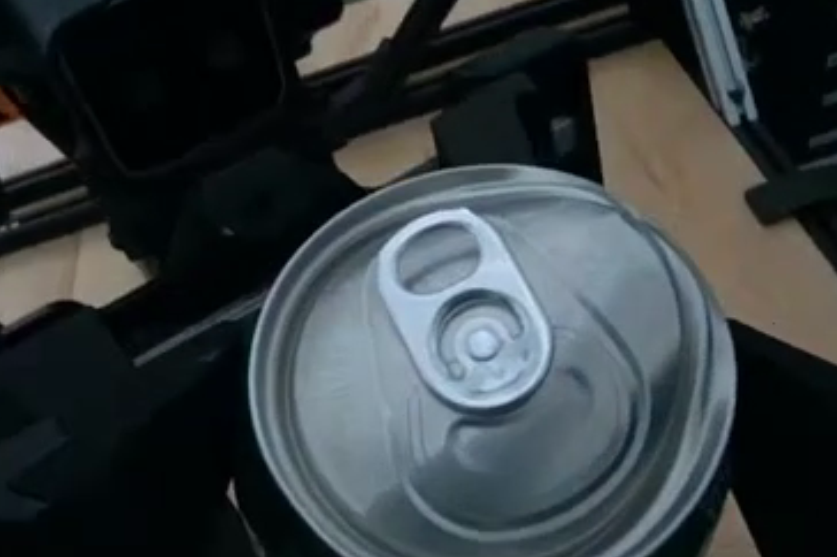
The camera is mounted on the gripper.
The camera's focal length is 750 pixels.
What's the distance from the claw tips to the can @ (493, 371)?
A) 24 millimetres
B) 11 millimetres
A
